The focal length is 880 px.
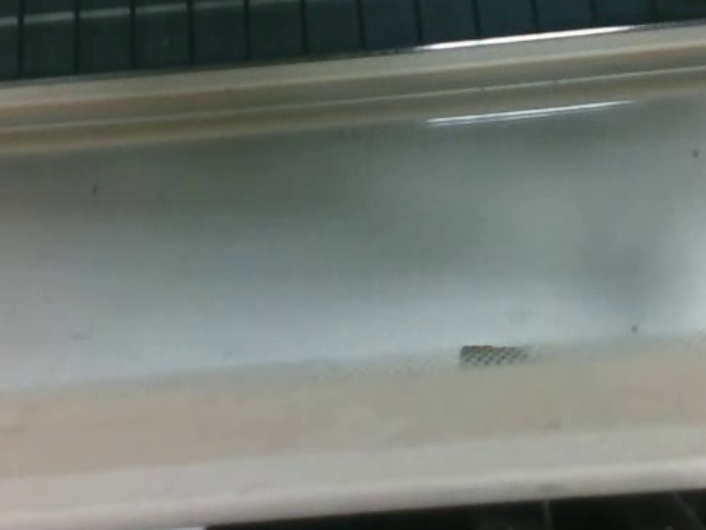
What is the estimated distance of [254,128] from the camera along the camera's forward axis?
37.5 cm

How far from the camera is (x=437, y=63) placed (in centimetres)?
34.1

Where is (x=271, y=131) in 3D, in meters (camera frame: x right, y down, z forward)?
(-0.035, -0.058, 0.377)

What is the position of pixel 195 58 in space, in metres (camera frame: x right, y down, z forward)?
(-0.066, -0.087, 0.371)

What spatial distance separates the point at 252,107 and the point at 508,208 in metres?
0.115

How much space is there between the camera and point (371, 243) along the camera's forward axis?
14.39 inches

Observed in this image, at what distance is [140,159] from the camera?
1.249ft

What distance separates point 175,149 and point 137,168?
0.018 meters

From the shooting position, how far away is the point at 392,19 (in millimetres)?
367

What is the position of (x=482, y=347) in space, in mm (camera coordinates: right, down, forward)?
(51, 33, 350)

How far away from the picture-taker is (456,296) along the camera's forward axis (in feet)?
1.171

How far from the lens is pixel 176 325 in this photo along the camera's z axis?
1.178ft

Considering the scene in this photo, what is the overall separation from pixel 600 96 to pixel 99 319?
227 mm

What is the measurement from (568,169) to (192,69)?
160mm

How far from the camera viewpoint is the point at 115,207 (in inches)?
14.79

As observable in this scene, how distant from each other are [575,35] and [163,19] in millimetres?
171

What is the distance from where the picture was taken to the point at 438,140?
37.7 cm

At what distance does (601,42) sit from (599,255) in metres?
0.084
